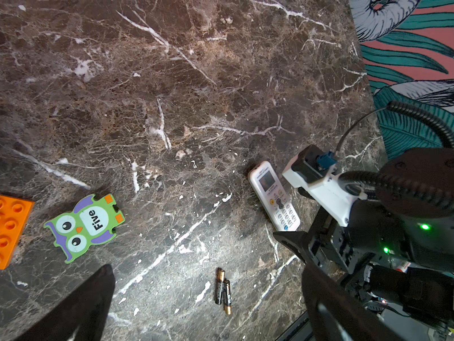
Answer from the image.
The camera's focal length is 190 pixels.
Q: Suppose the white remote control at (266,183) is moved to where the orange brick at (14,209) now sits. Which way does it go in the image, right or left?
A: left
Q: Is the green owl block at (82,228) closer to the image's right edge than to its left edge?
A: no
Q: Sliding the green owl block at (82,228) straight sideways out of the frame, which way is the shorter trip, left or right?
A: left
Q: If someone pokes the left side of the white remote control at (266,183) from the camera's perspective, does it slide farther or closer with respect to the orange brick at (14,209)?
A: farther
